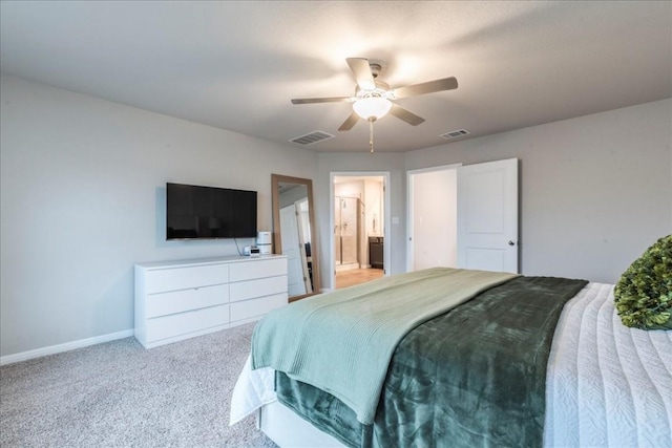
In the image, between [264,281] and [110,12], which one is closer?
[110,12]

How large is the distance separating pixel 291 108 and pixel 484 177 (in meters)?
2.73

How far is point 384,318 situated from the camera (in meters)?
1.32

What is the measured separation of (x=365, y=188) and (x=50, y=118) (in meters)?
6.49

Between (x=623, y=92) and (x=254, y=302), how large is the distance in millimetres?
4311

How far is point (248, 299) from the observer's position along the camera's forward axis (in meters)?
3.56

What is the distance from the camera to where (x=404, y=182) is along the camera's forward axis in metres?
5.16

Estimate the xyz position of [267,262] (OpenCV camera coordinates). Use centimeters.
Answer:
(-84, 48, 374)

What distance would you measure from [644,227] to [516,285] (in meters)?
2.26

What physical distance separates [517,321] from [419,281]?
0.83m

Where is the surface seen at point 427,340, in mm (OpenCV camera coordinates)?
(339, 431, 1126)

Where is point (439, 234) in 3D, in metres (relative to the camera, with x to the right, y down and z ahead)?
(2.11, 0.21, 6.22)

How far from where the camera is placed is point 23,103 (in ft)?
8.60

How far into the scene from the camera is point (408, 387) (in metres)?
1.07

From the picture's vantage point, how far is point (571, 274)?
3574 millimetres

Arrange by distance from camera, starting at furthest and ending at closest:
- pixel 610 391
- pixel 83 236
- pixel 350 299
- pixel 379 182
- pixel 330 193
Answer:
pixel 379 182
pixel 330 193
pixel 83 236
pixel 350 299
pixel 610 391

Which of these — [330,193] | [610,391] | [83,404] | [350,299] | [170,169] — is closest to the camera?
[610,391]

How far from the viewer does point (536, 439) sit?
2.74 feet

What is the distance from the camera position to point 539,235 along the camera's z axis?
3.80 m

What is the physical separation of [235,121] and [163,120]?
0.78m

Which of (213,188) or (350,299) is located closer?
(350,299)

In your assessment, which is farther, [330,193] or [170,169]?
[330,193]

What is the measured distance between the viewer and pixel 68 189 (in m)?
2.83
